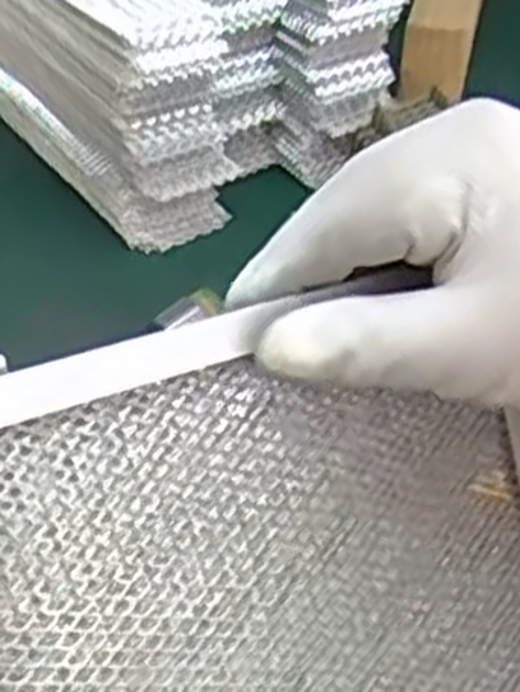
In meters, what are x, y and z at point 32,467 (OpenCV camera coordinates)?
(-0.055, 0.030, 0.259)

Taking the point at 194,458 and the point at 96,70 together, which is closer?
the point at 194,458

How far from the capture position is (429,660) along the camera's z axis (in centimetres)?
32.3

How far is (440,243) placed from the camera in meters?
0.272

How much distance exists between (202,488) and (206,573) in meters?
0.023

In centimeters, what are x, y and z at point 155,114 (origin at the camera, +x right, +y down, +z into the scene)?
(-6.0, -13.2, 64.2)

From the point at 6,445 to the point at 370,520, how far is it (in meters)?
0.111

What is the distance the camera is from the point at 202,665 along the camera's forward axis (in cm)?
28.2

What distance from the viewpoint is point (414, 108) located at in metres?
0.738

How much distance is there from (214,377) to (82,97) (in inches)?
16.90

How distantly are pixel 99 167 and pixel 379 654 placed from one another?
43.7 cm

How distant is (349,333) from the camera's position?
275 millimetres

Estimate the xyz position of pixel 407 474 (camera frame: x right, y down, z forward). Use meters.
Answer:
(0.044, 0.038, 0.316)

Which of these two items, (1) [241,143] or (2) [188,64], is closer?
(2) [188,64]

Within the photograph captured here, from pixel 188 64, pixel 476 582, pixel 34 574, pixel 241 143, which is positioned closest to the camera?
pixel 34 574

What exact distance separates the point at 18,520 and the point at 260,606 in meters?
0.074

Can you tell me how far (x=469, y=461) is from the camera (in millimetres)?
326

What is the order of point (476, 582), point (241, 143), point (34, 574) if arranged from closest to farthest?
point (34, 574)
point (476, 582)
point (241, 143)

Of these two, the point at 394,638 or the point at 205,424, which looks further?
the point at 394,638

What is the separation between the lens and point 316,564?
0.300m

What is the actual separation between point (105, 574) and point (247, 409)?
58 millimetres

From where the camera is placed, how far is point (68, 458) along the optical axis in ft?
0.867

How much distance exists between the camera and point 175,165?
2.191 feet
